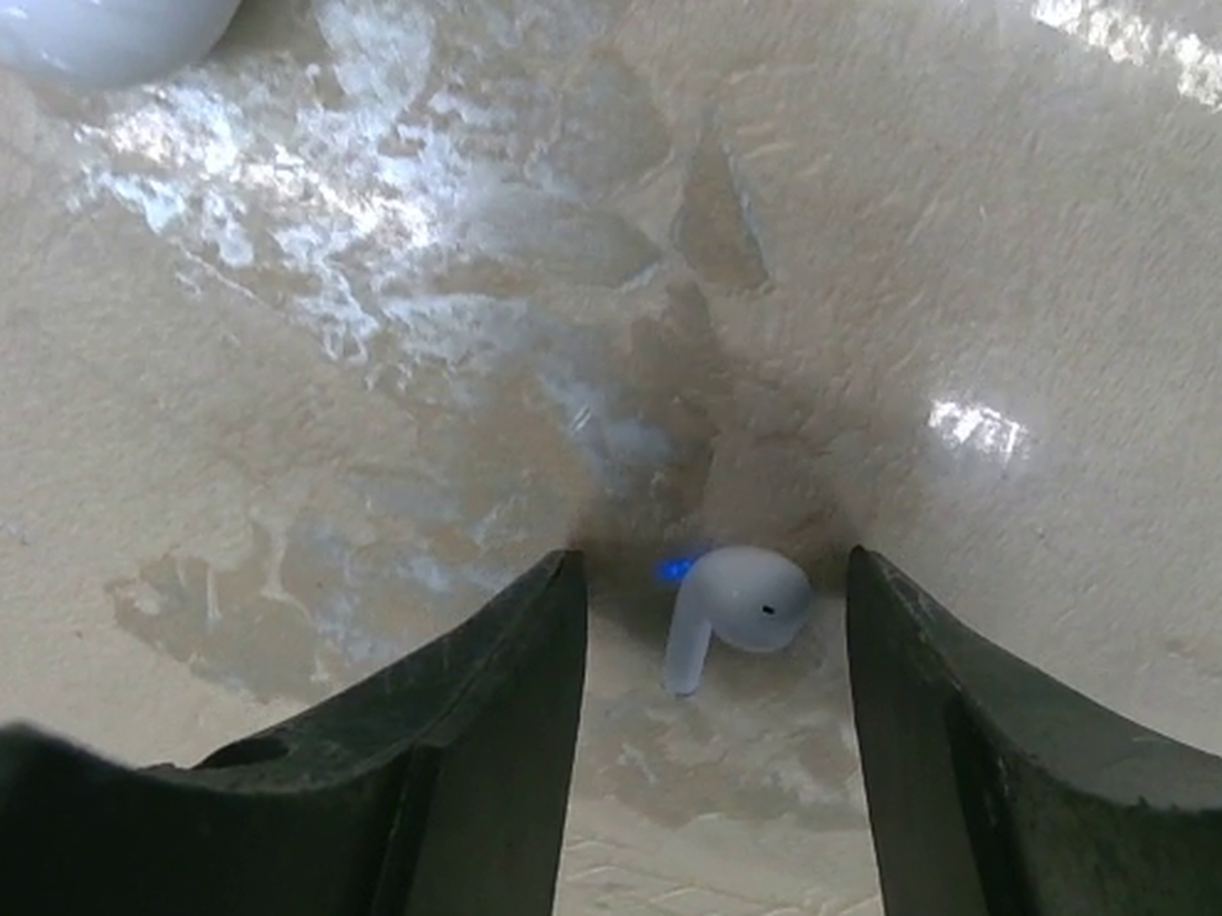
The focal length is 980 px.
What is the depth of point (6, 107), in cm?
12.2
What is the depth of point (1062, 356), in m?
0.135
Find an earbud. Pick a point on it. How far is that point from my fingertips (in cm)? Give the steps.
Where the fingertips would meet: at (713, 571), depth: about 14.9 cm
Earbud: at (744, 598), depth: about 15.0 cm
Forward = object depth - fingertip depth = 15.0 - 14.9 = 0.1 cm
Right of the fingertips: about 0.5 cm
Down from the fingertips: about 0.4 cm
Total distance = sqrt(forward^2 + right^2 + down^2) = sqrt(0.1^2 + 0.5^2 + 0.4^2) = 0.6 cm
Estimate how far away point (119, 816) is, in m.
0.040
